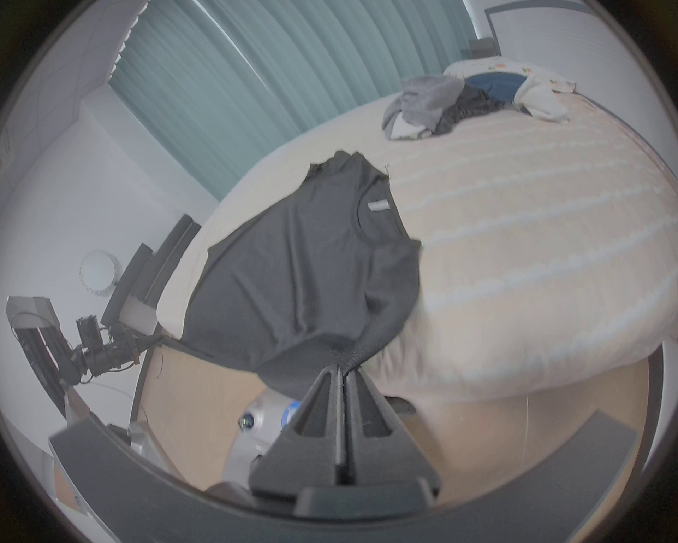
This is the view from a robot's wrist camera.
If you measured straight from pixel (460, 211) to pixel (444, 216) with a ruler, what would you get (millimeters)?
=> In the real scene, pixel (460, 211) and pixel (444, 216) are separated by 24 millimeters, point to point.
depth of pixel (444, 216)
In millimeters, please.
=> The distance from the camera to pixel (444, 216) is 215 millimeters.
How far away does pixel (210, 208) sit from the point where this was shot (millimeters)?
=> Pixel (210, 208) has a depth from the camera of 2198 millimeters.
does pixel (377, 264) sit further than 300 millimeters away from the lens
=> no
closer to camera: pixel (451, 268) or pixel (222, 400)?
=> When pixel (451, 268) and pixel (222, 400) are compared by distance to the camera, the closer is pixel (451, 268).
How far away from the viewer does pixel (185, 151) sit (millimeters)?
=> As far as I can tell, pixel (185, 151) is 1576 millimeters from the camera.
